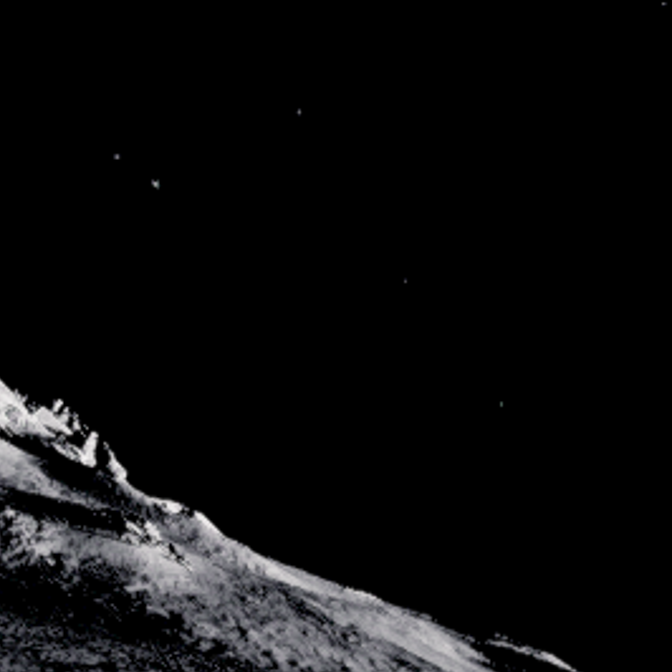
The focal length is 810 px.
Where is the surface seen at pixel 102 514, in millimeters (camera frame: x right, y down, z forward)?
(-12993, 10053, 42772)

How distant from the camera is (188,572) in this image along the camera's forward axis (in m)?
41.9

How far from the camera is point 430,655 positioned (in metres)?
48.0

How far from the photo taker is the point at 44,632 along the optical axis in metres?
18.4

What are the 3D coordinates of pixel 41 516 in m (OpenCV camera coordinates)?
(-15.18, 9.43, 39.39)

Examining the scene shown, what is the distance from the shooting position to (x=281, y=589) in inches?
1986

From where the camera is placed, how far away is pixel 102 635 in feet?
69.3

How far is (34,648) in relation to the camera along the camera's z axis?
582 inches

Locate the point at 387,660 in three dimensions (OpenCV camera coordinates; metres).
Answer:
(2.44, 15.26, 35.66)

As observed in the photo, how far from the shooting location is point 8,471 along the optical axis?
65221mm

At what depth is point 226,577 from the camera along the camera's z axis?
45984 millimetres

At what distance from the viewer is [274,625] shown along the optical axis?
115 feet
